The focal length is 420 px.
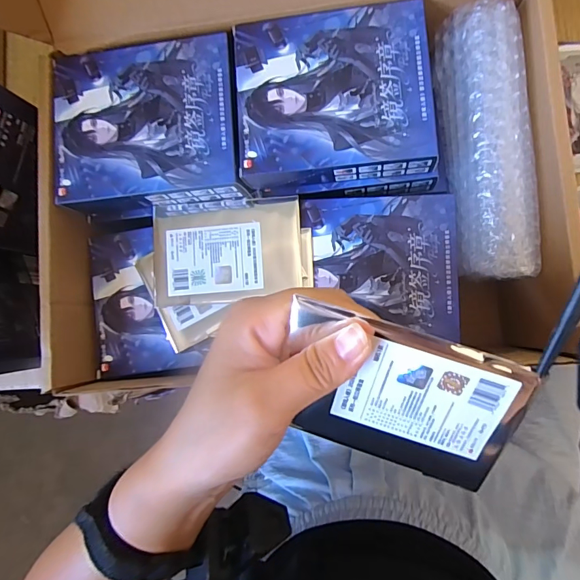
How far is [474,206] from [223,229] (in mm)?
162

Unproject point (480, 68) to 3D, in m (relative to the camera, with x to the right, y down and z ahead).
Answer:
(0.113, -0.132, 0.234)

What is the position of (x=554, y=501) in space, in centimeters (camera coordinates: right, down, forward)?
(27.7, 22.0, 42.4)

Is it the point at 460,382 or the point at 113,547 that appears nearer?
the point at 460,382

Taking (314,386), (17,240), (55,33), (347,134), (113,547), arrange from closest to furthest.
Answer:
1. (314,386)
2. (113,547)
3. (347,134)
4. (55,33)
5. (17,240)

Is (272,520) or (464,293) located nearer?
(272,520)

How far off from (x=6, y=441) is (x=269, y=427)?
51.54 inches

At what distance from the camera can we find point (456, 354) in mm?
156

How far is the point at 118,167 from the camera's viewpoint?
0.271 metres

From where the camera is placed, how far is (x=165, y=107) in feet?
0.875

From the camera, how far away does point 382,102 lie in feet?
0.797

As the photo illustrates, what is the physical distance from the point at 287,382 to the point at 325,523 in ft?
0.992

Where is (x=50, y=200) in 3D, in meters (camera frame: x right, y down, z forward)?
(-0.153, -0.058, 0.276)

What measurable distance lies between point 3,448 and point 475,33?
1.412 meters

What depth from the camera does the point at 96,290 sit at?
301mm

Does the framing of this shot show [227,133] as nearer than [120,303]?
Yes

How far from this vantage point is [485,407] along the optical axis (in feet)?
0.530

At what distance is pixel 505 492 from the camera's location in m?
0.449

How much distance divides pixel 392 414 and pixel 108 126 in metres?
0.245

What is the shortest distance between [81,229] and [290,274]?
151mm

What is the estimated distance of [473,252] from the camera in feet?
0.816

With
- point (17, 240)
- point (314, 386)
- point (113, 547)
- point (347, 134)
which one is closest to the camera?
point (314, 386)

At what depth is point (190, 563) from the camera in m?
0.239
